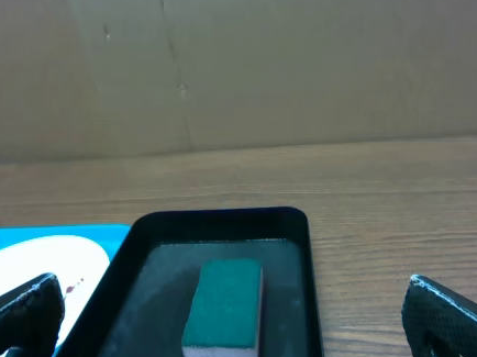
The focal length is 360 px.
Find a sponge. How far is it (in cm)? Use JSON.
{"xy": [220, 335], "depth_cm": 26.1}
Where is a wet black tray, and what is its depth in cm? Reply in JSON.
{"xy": [128, 330], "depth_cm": 31.2}
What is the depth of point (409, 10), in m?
0.499
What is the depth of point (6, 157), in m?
0.723
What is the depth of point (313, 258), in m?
0.368
